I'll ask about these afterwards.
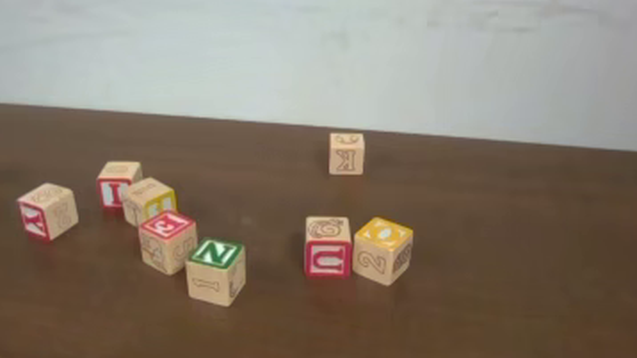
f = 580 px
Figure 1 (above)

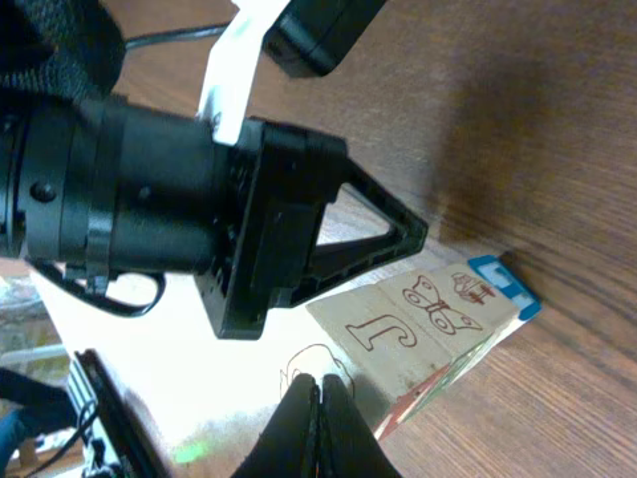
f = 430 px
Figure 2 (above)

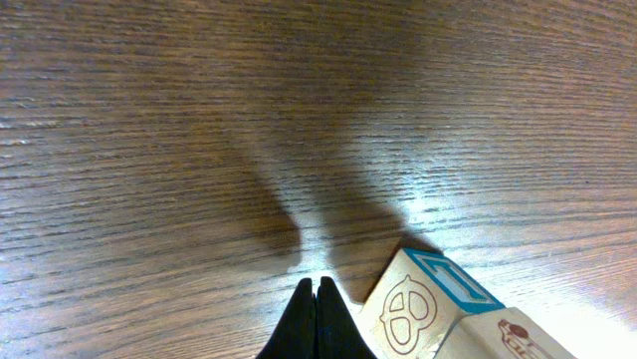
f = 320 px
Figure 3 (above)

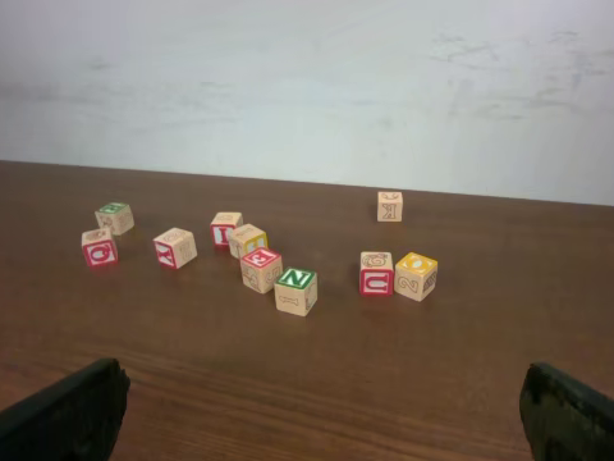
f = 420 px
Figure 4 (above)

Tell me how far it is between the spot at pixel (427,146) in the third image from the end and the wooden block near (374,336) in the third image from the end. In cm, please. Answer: about 13.2 centimetres
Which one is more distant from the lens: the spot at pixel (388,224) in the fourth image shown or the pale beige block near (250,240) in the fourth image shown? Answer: the spot at pixel (388,224) in the fourth image shown
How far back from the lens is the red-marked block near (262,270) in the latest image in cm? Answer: about 39.9 centimetres
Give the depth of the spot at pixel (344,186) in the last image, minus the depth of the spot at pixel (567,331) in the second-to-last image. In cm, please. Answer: 42.4 centimetres
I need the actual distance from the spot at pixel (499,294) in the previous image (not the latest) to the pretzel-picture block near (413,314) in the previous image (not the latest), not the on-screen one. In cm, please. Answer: about 8.3 centimetres
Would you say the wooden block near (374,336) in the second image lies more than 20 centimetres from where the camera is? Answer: no
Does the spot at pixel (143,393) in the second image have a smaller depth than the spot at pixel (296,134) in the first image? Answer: yes
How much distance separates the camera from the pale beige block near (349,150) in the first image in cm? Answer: about 52.9 centimetres
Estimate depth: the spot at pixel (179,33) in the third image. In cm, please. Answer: about 6.6 centimetres
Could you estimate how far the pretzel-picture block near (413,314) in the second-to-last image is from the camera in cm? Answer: about 10.2 centimetres
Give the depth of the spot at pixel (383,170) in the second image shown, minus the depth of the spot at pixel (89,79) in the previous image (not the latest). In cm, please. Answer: 17.1 centimetres
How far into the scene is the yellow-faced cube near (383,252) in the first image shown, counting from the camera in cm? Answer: about 39.1 centimetres
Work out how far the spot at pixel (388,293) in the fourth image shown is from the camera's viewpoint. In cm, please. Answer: about 39.8 centimetres
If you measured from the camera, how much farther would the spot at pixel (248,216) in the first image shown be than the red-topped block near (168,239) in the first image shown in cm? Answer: about 8.3 centimetres
